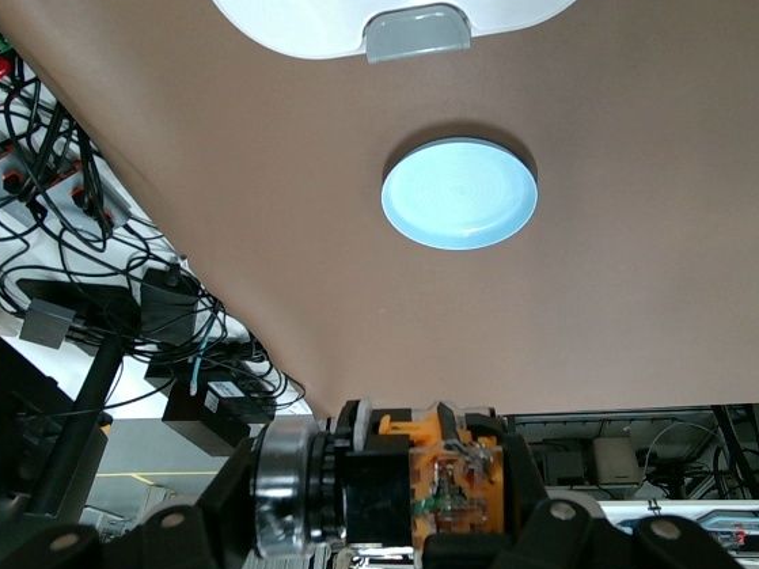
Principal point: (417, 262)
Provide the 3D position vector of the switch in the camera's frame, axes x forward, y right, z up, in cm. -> (13.0, -0.2, -5.7)
